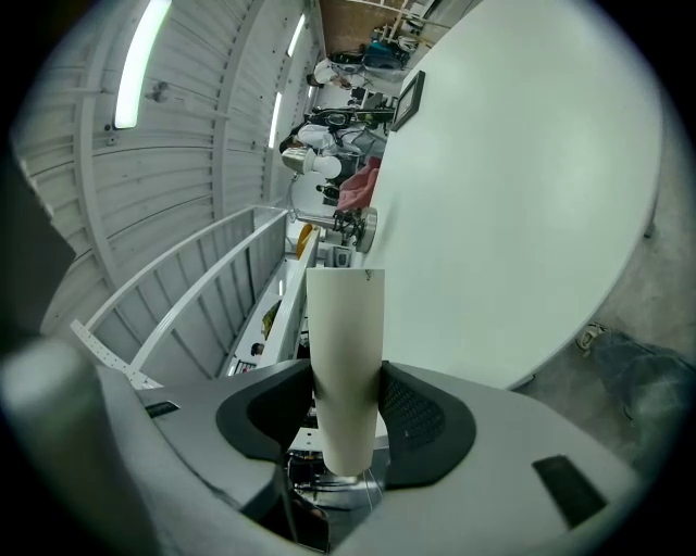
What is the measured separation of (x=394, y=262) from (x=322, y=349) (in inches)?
8.94

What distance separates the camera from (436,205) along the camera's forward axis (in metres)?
0.178

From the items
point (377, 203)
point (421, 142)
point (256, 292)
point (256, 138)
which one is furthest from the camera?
point (256, 138)

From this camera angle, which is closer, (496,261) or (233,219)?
(496,261)

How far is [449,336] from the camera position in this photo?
0.434ft

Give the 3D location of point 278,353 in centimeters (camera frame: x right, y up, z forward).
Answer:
(-20.4, -22.0, 43.0)

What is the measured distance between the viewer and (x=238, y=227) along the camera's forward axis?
1.419m

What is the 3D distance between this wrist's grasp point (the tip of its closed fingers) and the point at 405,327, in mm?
136

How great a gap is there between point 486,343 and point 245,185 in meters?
3.936

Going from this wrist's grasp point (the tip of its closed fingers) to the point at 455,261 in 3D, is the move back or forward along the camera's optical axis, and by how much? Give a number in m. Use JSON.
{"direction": "forward", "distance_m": 0.035}

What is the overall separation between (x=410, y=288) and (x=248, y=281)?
119.9 cm

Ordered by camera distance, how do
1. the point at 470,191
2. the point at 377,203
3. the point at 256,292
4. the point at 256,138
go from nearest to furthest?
the point at 470,191, the point at 377,203, the point at 256,292, the point at 256,138

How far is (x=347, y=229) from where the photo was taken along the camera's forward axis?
46.5 cm

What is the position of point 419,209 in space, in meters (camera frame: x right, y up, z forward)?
(0.102, 0.101, 0.220)

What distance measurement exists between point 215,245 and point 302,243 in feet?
2.408

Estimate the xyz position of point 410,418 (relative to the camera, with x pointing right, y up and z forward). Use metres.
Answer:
(0.031, -0.071, 0.065)

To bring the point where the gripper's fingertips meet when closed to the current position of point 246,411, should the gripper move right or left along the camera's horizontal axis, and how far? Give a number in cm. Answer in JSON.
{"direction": "left", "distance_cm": 3.1}

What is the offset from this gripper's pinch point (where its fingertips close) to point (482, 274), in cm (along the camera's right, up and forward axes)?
(11.2, 5.6, 0.2)

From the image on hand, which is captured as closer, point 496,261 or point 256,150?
point 496,261

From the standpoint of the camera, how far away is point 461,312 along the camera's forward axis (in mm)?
124

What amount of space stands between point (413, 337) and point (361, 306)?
0.136 metres

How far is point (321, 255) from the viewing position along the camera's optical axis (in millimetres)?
2007

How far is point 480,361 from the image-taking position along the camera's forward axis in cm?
9.4

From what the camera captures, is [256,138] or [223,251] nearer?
[223,251]

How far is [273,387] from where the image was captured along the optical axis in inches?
2.55

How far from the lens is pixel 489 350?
0.293 feet

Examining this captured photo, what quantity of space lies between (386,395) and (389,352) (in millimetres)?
161
